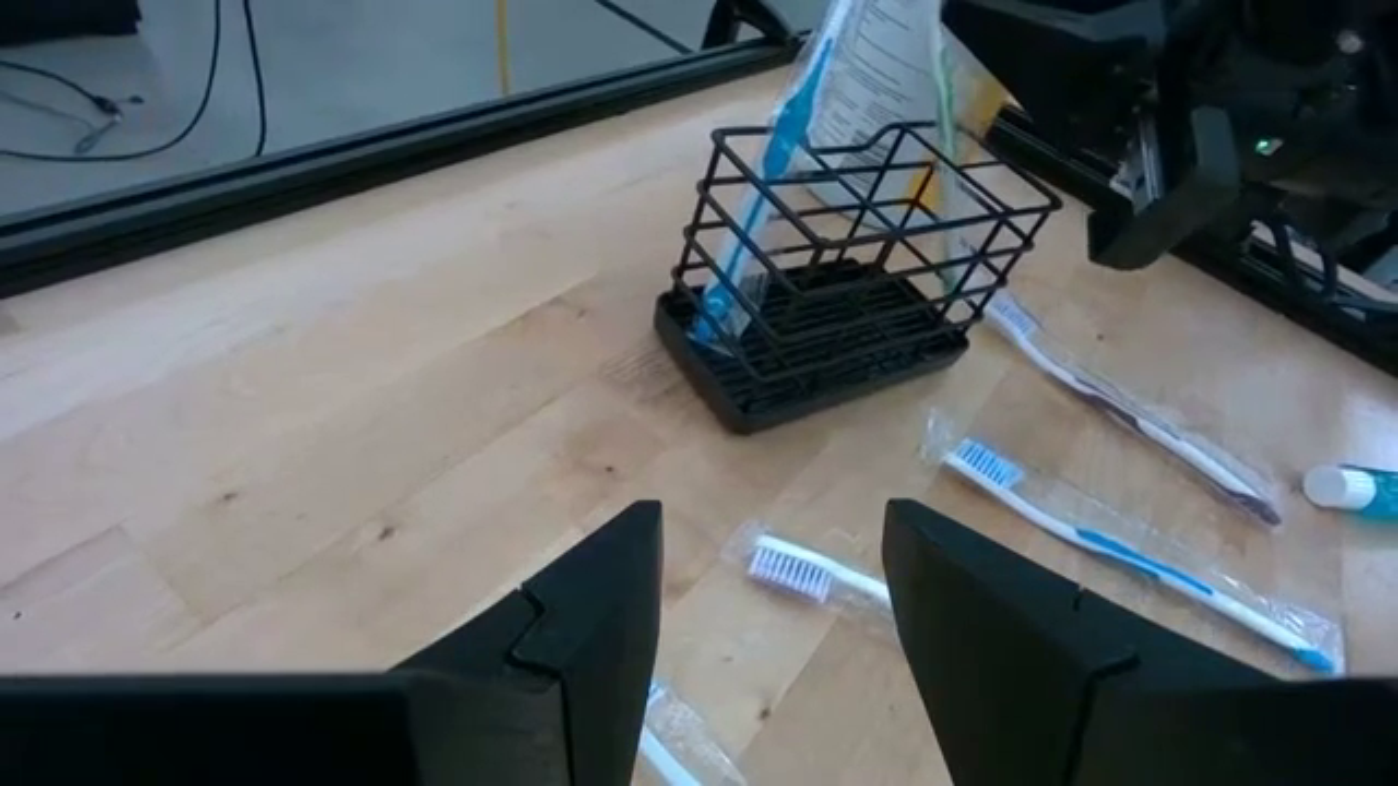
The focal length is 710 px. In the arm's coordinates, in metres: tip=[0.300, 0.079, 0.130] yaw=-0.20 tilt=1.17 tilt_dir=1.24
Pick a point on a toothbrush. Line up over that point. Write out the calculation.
Toothbrush: at (1012, 319)
Spot straight below the gripper: below the image
Offset right in the image ≈ 0.209 m
Offset up in the image ≈ 0.265 m
Image right, in the arm's axes = (cos(yaw), sin(yaw)) = (cos(-0.20), sin(-0.20)) = (0.980, -0.199)
Image up, in the arm's axes = (-sin(yaw), cos(yaw)) = (0.199, 0.980)
Move = offset right × image right + offset up × image up = 0.209 × (0.980, -0.199) + 0.265 × (0.199, 0.980) = (0.258, 0.218) m
Goal = tip + move = (0.300, 0.079) + (0.258, 0.218) = (0.558, 0.297) m
Length of the move = √(0.258² + 0.218²) = 0.338 m
Lined up to begin with (within 0.02 m)? 0.338 ≥ 0.02, so no
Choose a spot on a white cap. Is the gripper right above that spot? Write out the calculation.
White cap: at (1337, 487)
Spot straight below the gripper: below the image
Offset right in the image ≈ 0.374 m
Offset up in the image ≈ 0.173 m
Image right, in the arm's axes = (cos(yaw), sin(yaw)) = (cos(-0.20), sin(-0.20)) = (0.980, -0.199)
Image up, in the arm's axes = (-sin(yaw), cos(yaw)) = (0.199, 0.980)
Move = offset right × image right + offset up × image up = 0.374 × (0.980, -0.199) + 0.173 × (0.199, 0.980) = (0.401, 0.095) m
Goal = tip + move = (0.300, 0.079) + (0.401, 0.095) = (0.701, 0.174) m
Length of the move = √(0.401² + 0.095²) = 0.412 m
Lined up (within 0.02 m)? 0.412 ≥ 0.02, so no
